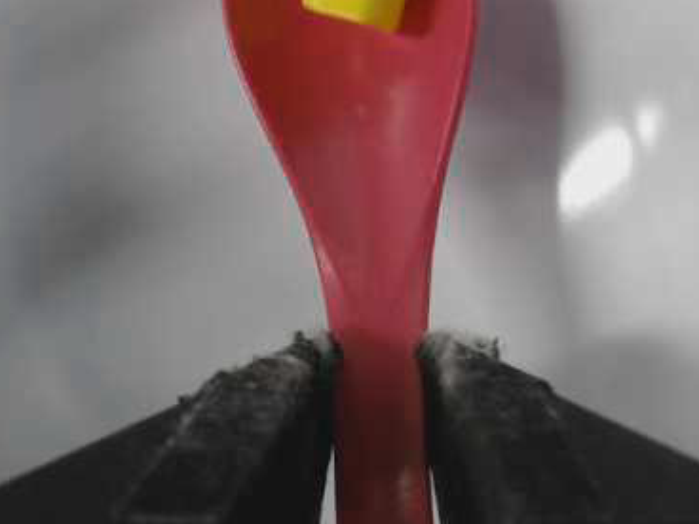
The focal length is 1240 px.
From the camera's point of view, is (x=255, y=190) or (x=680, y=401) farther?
(x=255, y=190)

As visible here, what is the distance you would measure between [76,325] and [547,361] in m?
0.08

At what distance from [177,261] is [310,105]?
0.05 metres

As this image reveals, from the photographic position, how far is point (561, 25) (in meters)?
0.20

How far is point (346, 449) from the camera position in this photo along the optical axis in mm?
159

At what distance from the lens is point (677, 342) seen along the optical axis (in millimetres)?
183

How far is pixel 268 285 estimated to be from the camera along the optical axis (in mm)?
211

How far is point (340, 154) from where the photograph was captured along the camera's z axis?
0.17m

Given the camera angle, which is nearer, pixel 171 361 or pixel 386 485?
pixel 386 485

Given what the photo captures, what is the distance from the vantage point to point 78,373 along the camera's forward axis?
19.6 cm

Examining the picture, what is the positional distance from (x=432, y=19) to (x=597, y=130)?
40 mm

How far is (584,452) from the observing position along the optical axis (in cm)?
10.3

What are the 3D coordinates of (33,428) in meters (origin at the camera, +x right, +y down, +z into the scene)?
(-0.047, 0.025, 0.187)

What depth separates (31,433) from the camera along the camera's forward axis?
0.610 feet

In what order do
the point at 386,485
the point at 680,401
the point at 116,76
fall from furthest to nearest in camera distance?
the point at 116,76, the point at 680,401, the point at 386,485

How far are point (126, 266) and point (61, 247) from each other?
0.01 m

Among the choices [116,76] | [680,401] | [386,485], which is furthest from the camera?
[116,76]

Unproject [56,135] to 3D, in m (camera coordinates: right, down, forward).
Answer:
(-0.047, -0.020, 0.200)

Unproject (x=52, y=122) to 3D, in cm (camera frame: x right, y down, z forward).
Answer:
(-4.7, -2.2, 19.9)

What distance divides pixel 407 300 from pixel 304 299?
0.154 ft

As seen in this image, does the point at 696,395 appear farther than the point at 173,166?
No

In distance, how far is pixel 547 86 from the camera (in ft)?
0.66
